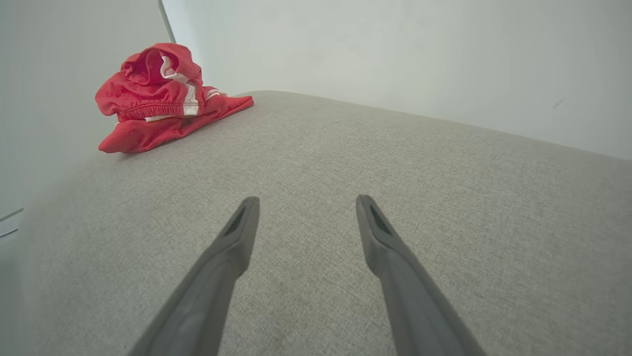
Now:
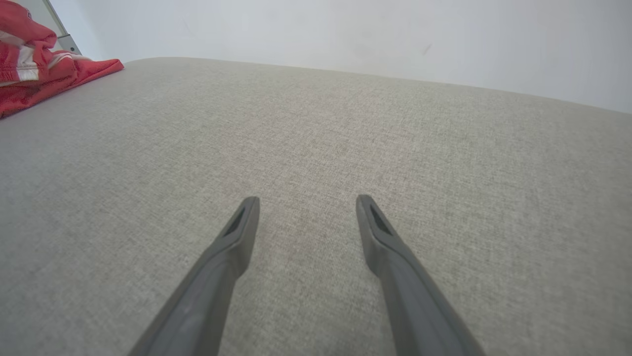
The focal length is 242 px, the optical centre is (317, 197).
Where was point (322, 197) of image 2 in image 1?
[558, 295]
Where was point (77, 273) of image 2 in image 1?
[324, 342]
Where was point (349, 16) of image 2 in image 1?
[467, 59]
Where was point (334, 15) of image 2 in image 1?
[450, 57]
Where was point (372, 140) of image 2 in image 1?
[577, 225]
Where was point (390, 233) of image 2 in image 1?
on the gripper
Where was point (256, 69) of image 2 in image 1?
[388, 117]
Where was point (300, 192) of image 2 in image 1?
[530, 285]
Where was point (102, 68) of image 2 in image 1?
[239, 104]
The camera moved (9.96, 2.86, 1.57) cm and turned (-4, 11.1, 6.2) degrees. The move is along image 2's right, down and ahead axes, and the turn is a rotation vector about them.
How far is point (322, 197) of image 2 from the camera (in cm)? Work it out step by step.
Match in image 1: (558, 295)
Lens distortion: too large to triangulate
Estimated depth ≈ 12.7 cm
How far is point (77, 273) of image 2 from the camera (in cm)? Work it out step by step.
Match in image 1: (324, 342)
Lens distortion: too large to triangulate
Estimated depth ≈ 10.8 cm
